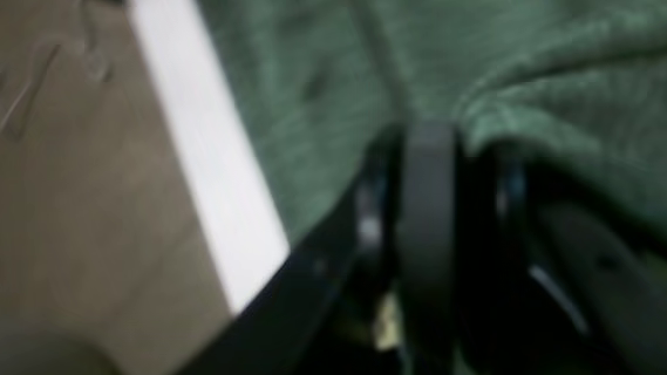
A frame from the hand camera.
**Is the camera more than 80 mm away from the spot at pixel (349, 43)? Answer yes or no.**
yes

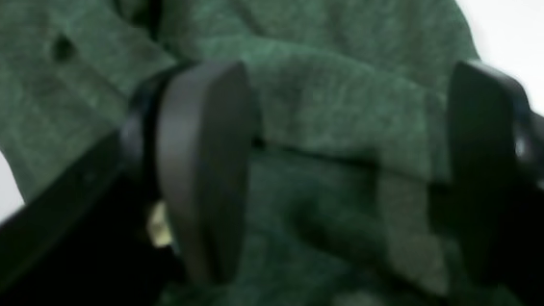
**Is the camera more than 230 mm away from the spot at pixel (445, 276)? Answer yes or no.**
no

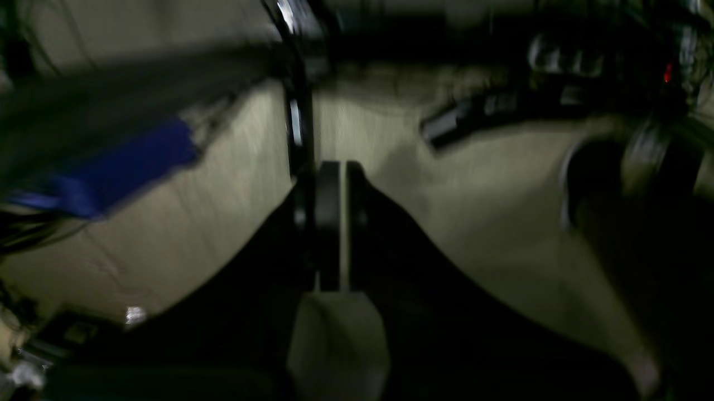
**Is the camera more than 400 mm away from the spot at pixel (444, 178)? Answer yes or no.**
yes

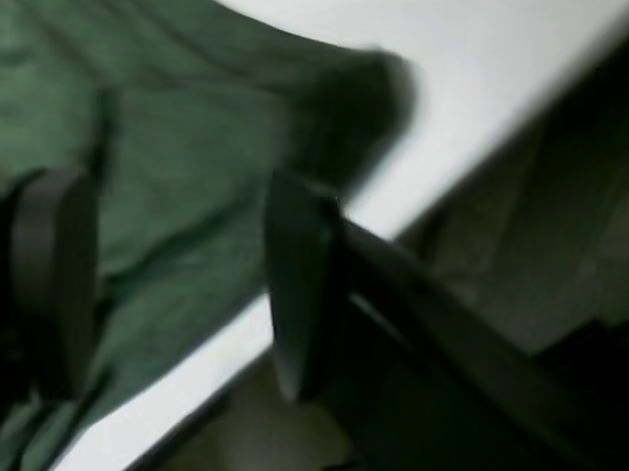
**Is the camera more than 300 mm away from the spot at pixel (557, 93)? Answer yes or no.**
no

